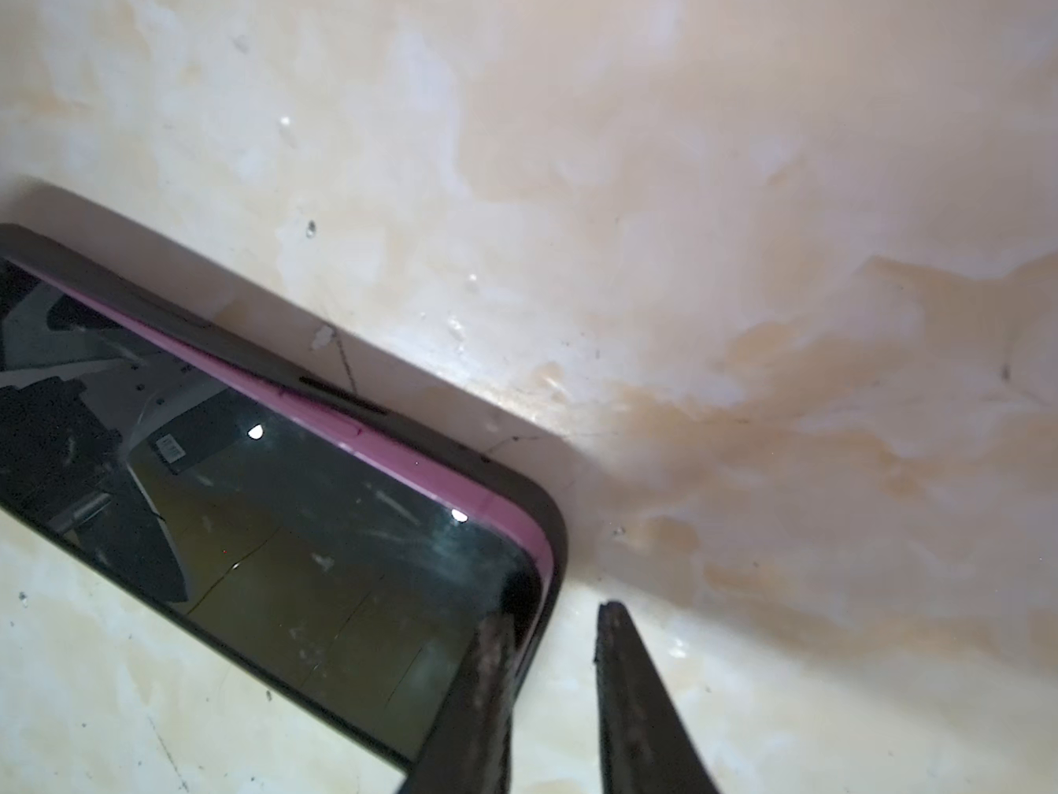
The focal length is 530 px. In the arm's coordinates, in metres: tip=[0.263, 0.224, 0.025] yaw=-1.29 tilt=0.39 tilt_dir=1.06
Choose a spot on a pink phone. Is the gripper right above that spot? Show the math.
Pink phone: pixel (267, 538)
Going straight down, the gripper lands at: (558, 598)
Offset right in the picture ≈ -0.063 m
Offset up in the picture ≈ 0.006 m
Picture right, in the arm's axes = (cos(yaw), sin(yaw)) = (cos(-1.29), sin(-1.29)) = (0.277, -0.961)
Picture up, in the arm's axes = (-sin(yaw), cos(yaw)) = (0.961, 0.277)
Move = offset right × picture right + offset up × picture up = -0.063 × (0.277, -0.961) + 0.006 × (0.961, 0.277) = (-0.012, 0.062) m
Target = tip + move = (0.263, 0.224) + (-0.012, 0.062) = (0.251, 0.286) m
Length of the move = √((-0.012)² + 0.062²) = 0.063 m
Lined up (within 0.02 m)? 0.063 ≥ 0.02, so no
